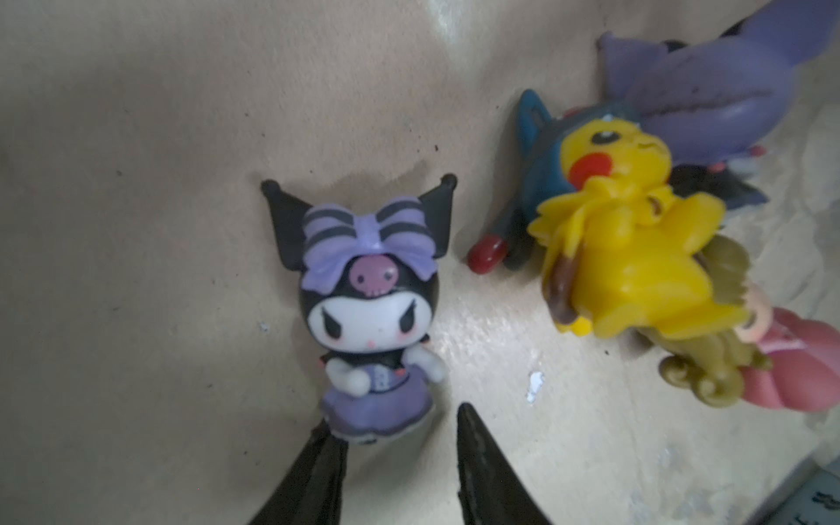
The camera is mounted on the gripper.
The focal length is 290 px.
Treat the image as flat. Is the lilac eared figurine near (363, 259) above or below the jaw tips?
above
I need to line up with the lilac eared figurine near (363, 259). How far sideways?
0.008 m left
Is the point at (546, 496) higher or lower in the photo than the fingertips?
lower
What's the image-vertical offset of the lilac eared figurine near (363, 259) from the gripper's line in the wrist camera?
0.057 m up
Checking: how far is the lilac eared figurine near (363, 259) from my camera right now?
0.067 m
